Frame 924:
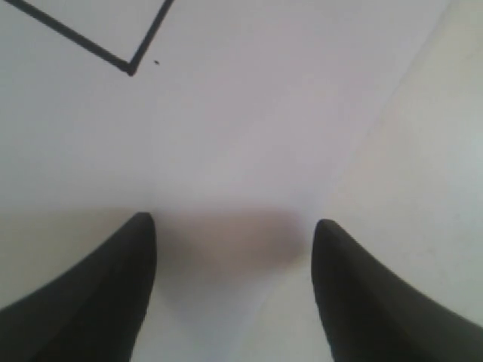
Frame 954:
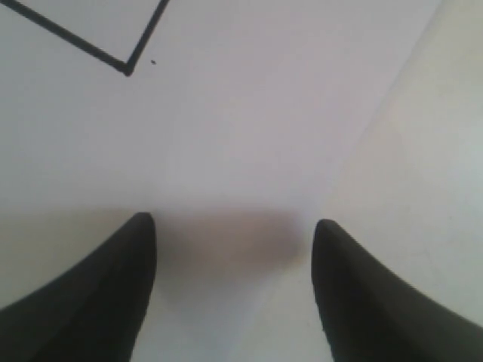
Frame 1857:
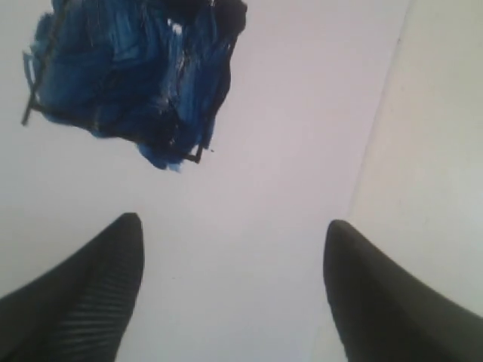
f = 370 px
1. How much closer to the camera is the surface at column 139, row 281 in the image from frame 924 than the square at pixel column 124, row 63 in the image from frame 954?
3.7cm.
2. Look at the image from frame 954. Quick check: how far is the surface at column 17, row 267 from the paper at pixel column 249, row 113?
10.0cm.
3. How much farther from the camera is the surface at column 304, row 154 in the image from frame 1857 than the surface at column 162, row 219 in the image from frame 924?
5.4cm.
